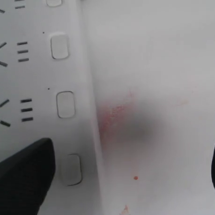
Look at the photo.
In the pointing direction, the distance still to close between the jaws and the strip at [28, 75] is 2 in.
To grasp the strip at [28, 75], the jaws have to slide left.
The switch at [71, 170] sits 2 in from the gripper's fingertips.
